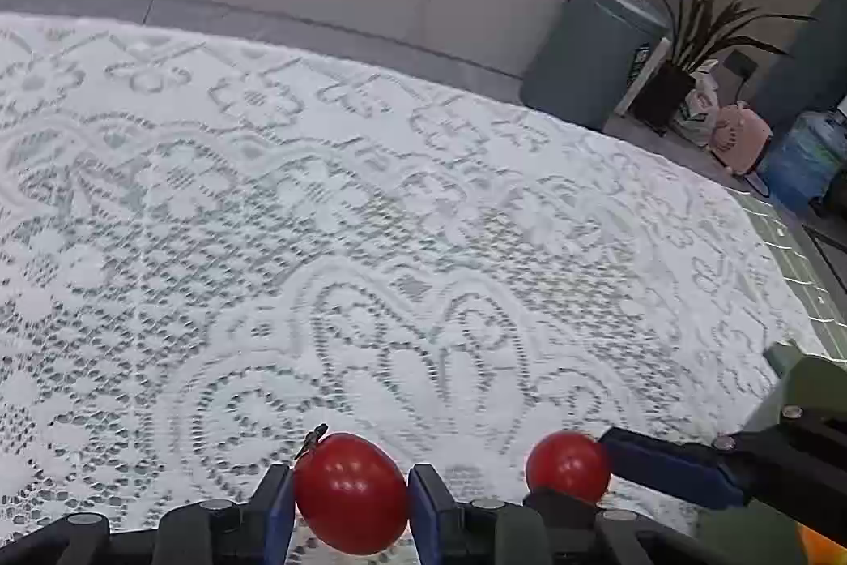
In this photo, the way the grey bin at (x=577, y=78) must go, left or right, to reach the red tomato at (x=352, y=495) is left.
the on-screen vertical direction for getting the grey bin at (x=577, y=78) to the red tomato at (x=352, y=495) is down
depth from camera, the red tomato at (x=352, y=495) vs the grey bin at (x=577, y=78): closer
